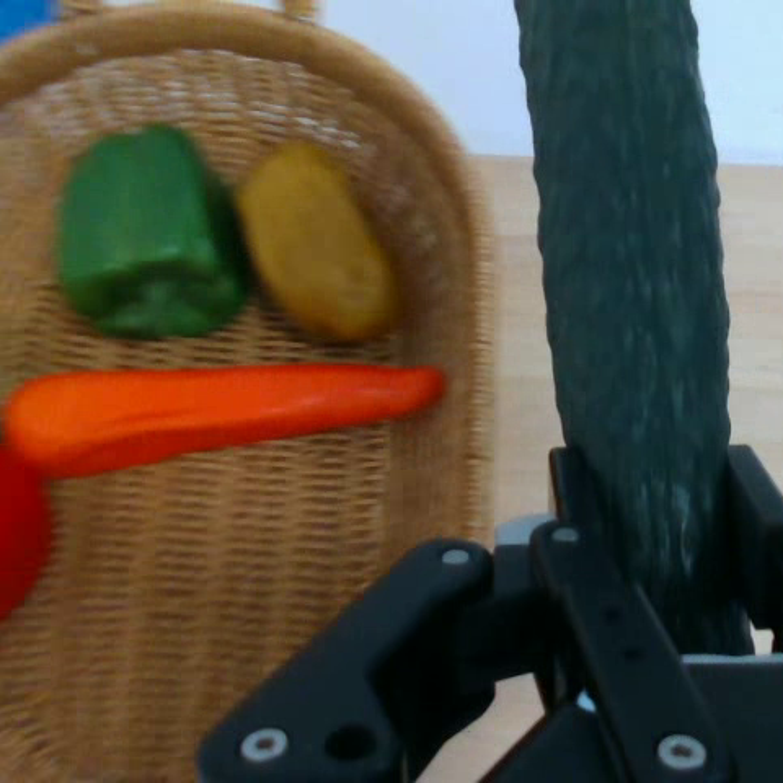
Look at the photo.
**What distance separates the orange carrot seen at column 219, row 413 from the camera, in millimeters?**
406 millimeters

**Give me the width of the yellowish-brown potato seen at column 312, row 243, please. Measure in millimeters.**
49 millimeters

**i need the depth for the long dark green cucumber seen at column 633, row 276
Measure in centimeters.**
17.3 centimeters

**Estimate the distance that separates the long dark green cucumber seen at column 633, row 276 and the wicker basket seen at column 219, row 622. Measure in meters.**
0.288 meters

